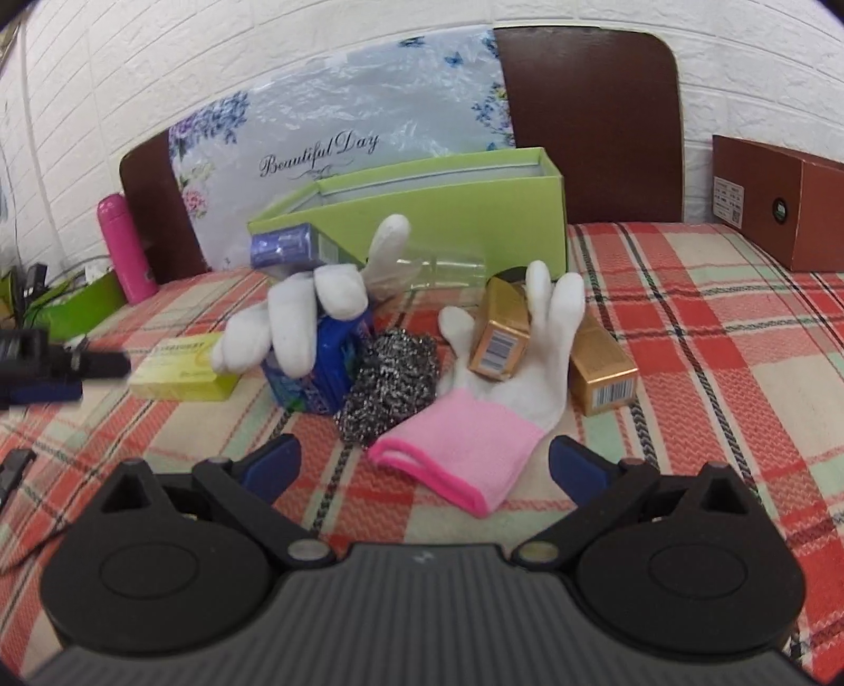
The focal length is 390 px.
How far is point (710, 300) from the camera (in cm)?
24.7
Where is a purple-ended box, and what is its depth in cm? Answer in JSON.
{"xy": [288, 248], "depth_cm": 19.5}
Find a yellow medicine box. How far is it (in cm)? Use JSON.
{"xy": [182, 370], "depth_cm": 27.0}
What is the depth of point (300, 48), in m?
0.38
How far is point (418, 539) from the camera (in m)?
0.15
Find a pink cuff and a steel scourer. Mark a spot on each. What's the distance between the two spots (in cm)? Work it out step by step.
Pink cuff: at (475, 433), depth ≈ 17.4 cm
Steel scourer: at (393, 383), depth ≈ 20.0 cm
Difference in the image plane ≈ 4.4 cm
Depth difference = 20.0 - 17.4 = 2.6 cm
Distance = √(difference in the image plane² + depth difference²) = √(4.4² + 2.6²) = 5.1 cm
